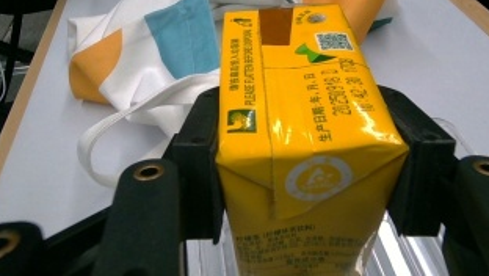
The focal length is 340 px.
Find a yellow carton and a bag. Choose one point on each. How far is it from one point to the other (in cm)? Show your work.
Yellow carton: at (312, 154), depth ≈ 7.0 cm
Bag: at (143, 47), depth ≈ 29.3 cm
Difference in the image plane ≈ 12.6 cm
Depth difference = 29.3 − 7.0 = 22.3 cm
Total distance = √(difference in the image plane² + depth difference²) = √(12.6² + 22.3²) = 25.6 cm
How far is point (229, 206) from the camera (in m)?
0.078
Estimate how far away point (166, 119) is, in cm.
25.4
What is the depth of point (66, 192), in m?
0.267
